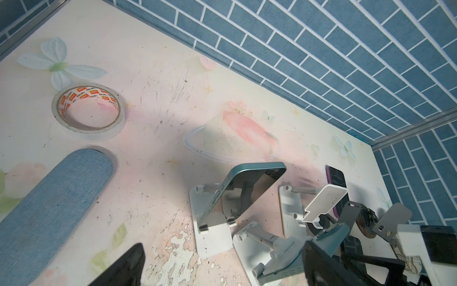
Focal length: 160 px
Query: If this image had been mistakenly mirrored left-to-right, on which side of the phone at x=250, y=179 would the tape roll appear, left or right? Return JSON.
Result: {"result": "right"}
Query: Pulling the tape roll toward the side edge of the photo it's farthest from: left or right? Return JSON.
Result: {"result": "right"}
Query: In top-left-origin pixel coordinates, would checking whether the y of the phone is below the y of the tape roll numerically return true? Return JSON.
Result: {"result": "no"}
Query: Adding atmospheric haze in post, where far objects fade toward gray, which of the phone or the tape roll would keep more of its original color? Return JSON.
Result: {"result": "the phone"}
